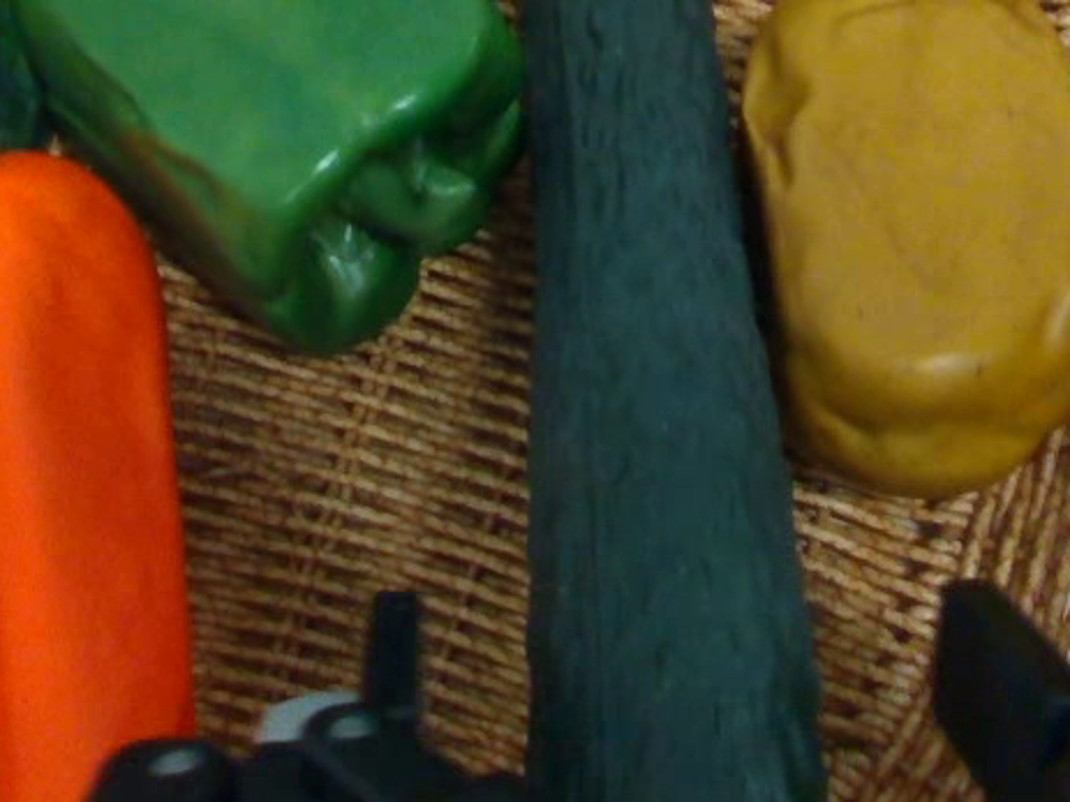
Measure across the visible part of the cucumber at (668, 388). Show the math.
True size: about 3.4 cm
Endpoints: (533, 401), (768, 380)
Apparent size = sqrt((768 - 533)^2 + (401 - 380)^2) = 236 px
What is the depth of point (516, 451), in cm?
25.9
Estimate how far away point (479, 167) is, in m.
0.242
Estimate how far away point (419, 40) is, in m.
0.221
